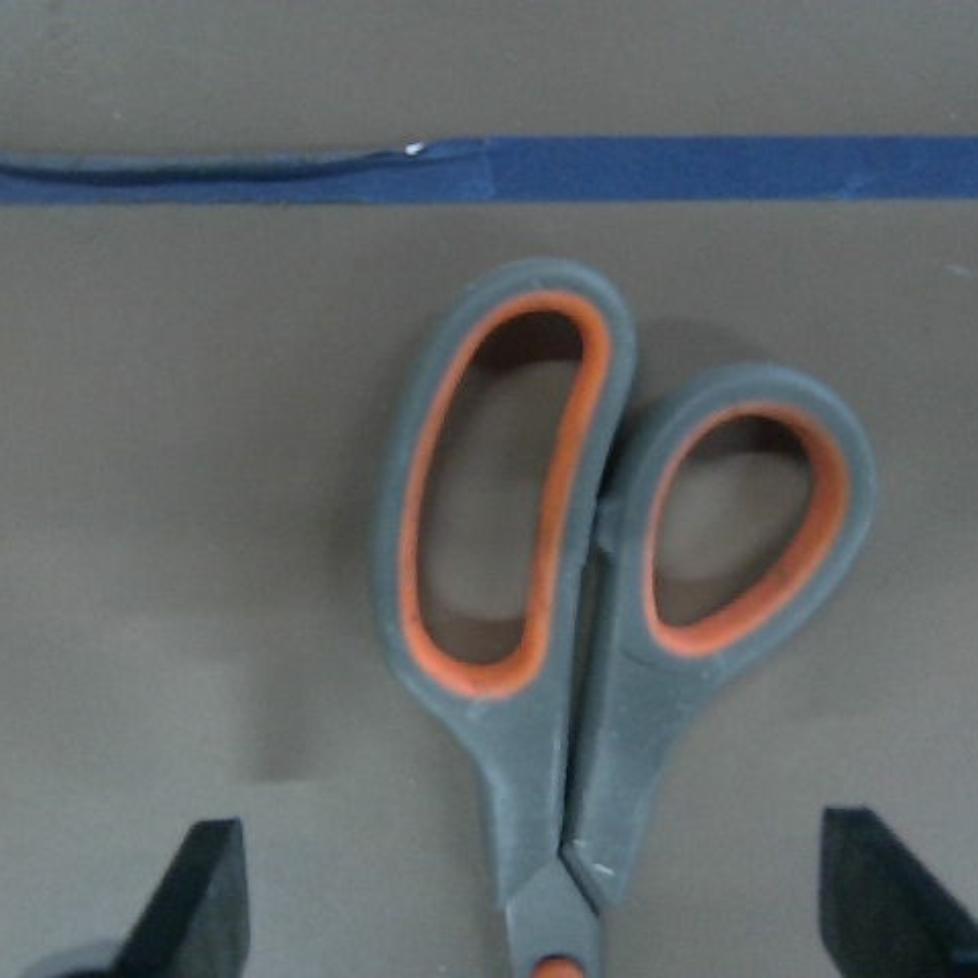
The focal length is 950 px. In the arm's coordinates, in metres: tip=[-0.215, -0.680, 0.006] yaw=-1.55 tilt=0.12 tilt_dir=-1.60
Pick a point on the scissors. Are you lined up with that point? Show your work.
Scissors: at (575, 775)
Going straight down, the gripper lands at: (527, 832)
Gap right in the picture ≈ 0.008 m
Gap up in the picture ≈ 0.011 m
Picture right, in the arm's axes = (cos(yaw), sin(yaw)) = (cos(-1.55), sin(-1.55)) = (0.021, -1.000)
Picture up, in the arm's axes = (-sin(yaw), cos(yaw)) = (1.000, 0.021)
Move = gap right * picture right + gap up * picture up = 0.008 * (0.021, -1.000) + 0.011 * (1.000, 0.021) = (0.011, -0.008) m
Goal = tip + move = (-0.215, -0.680) + (0.011, -0.008) = (-0.204, -0.688) m
Distance to move = sqrt(0.011^2 + (-0.008)^2) = 0.014 m
Lined up (within 0.02 m)? 0.014 < 0.02, so yes
